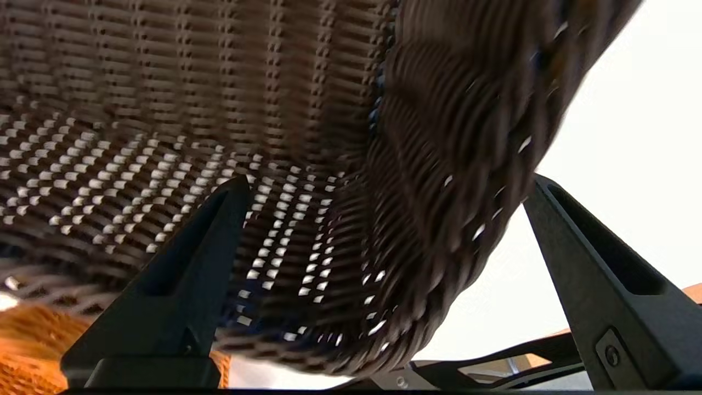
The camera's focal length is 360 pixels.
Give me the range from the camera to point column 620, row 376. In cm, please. 7.7
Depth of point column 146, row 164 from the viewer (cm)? 15.8
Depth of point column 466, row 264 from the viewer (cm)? 8.8
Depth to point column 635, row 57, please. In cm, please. 17.1
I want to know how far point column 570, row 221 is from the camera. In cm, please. 9.6
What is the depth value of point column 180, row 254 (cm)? 9.0
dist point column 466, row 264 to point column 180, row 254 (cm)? 7.2
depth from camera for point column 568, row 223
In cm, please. 9.6
